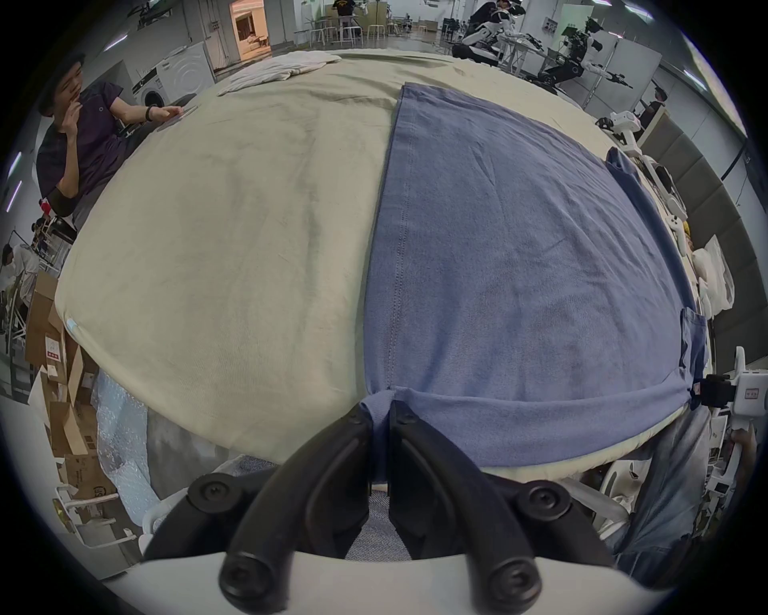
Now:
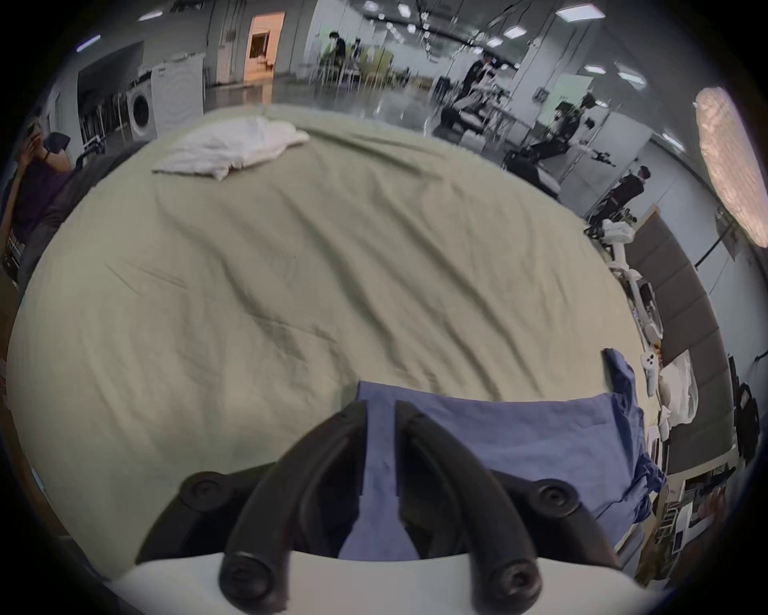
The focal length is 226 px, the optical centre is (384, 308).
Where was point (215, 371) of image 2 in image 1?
[314, 111]
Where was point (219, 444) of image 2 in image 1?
[315, 128]
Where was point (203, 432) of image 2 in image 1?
[304, 127]
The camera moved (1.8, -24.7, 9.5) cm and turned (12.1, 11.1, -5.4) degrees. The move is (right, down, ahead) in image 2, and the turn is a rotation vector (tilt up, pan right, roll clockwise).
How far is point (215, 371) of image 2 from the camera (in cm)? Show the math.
Match in image 1: (314, 111)
Lens distortion: too large to triangulate
Depth ≈ 13.1 cm
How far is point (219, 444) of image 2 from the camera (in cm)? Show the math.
Match in image 1: (315, 128)
Lens distortion: too large to triangulate
Depth ≈ 10.7 cm
